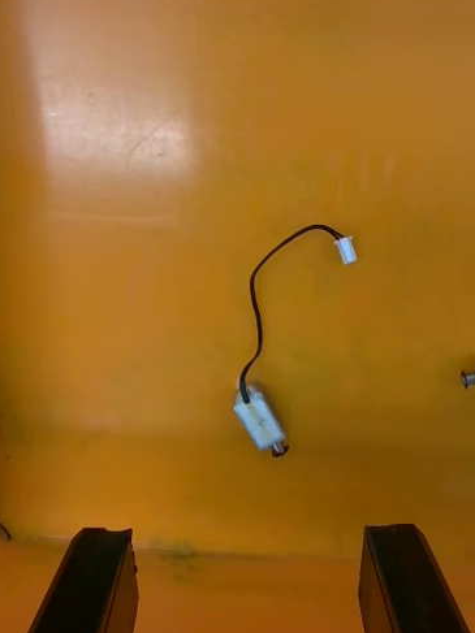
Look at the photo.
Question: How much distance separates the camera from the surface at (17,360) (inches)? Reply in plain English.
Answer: The surface at (17,360) lies at roughly 7.4 in from the camera.

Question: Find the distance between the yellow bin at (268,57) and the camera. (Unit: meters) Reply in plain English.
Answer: From the lens, the yellow bin at (268,57) is about 0.156 m away.

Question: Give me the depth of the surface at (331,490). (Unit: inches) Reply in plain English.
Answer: From the lens, the surface at (331,490) is about 7.8 in away.

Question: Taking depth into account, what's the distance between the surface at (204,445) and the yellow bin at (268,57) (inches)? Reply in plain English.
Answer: Straight-line distance, the surface at (204,445) to the yellow bin at (268,57): 5.4 in.

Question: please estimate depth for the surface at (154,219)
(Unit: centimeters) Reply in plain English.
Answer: The distance between the lens and the surface at (154,219) is 17.2 cm.

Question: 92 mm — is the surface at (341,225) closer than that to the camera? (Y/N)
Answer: N

